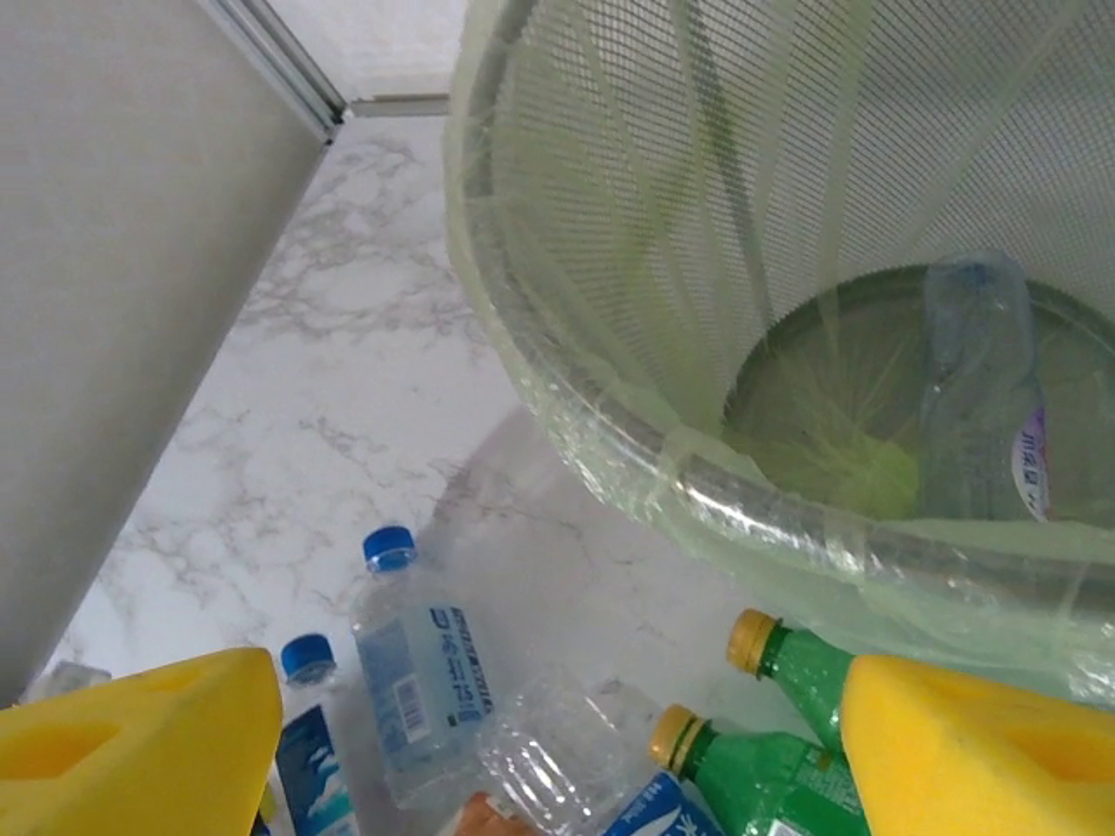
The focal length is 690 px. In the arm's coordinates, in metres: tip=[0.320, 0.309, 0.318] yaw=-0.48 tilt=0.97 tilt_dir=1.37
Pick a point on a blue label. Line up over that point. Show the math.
Blue label: pixel (316, 791)
Where the gripper would land: (774, 754)
Gap right in the image ≈ -0.239 m
Gap up in the image ≈ -0.017 m
Image right, in the arm's axes = (cos(yaw), sin(yaw)) = (cos(-0.48), sin(-0.48)) = (0.887, -0.462)
Image up, in the arm's axes = (-sin(yaw), cos(yaw)) = (0.462, 0.887)
Move = gap right * image right + gap up * image up = -0.239 * (0.887, -0.462) + (-0.017) * (0.462, 0.887) = (-0.220, 0.095) m
Goal = tip + move = (0.320, 0.309) + (-0.220, 0.095) = (0.100, 0.404) m
Length of the move = sqrt((-0.220)^2 + 0.095^2) = 0.240 m
Lined up before moving (within 0.02 m)? 0.240 >= 0.02, so no
